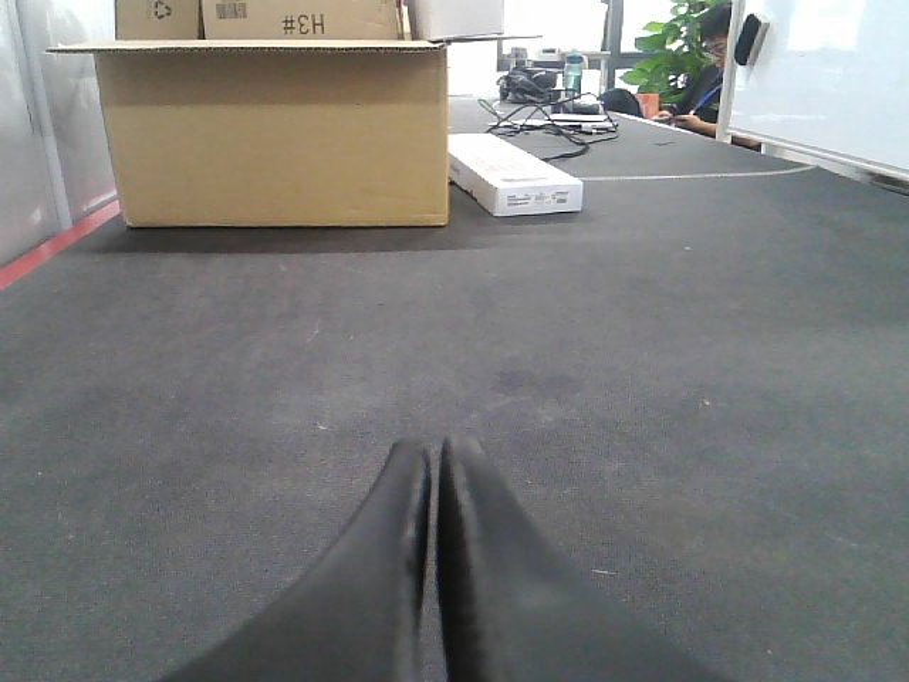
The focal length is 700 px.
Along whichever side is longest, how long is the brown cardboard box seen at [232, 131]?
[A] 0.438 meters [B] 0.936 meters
A
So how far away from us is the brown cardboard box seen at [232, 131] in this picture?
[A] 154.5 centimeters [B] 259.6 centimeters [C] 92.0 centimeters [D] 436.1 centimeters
C
